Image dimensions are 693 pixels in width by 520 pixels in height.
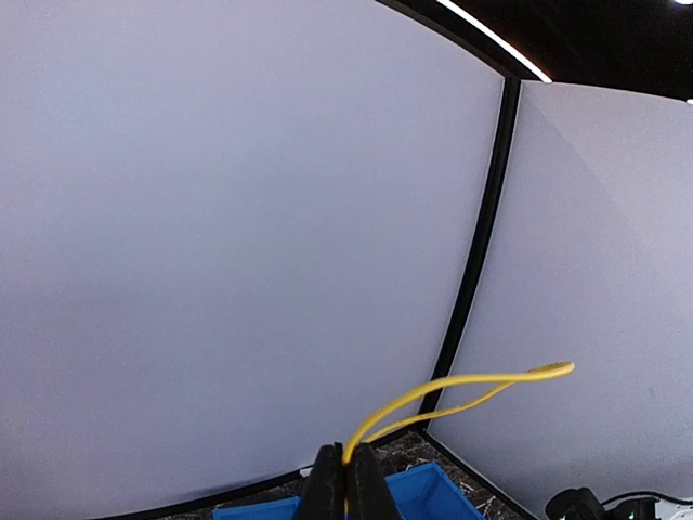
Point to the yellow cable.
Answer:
(455, 379)

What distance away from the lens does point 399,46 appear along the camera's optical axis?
539 mm

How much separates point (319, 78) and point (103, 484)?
0.77 m

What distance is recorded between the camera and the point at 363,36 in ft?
1.63

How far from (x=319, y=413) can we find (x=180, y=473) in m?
0.32

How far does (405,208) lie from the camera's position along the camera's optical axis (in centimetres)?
67.9

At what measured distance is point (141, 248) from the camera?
43.2 cm

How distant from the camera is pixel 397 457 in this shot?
2.735ft

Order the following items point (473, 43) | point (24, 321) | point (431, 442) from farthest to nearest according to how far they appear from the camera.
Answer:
point (473, 43), point (431, 442), point (24, 321)

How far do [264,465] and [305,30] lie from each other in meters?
0.80

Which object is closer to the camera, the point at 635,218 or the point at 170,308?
the point at 170,308

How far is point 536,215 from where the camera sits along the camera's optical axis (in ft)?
2.42

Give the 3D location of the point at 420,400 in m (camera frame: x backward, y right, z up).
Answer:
(-0.969, 0.232, -0.385)

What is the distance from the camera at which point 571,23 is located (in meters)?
2.22

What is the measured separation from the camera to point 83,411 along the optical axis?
439 mm

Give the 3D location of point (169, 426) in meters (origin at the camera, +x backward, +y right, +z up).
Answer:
(-0.537, -0.281, -0.275)

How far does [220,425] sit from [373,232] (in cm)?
44.0

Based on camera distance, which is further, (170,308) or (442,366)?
(442,366)
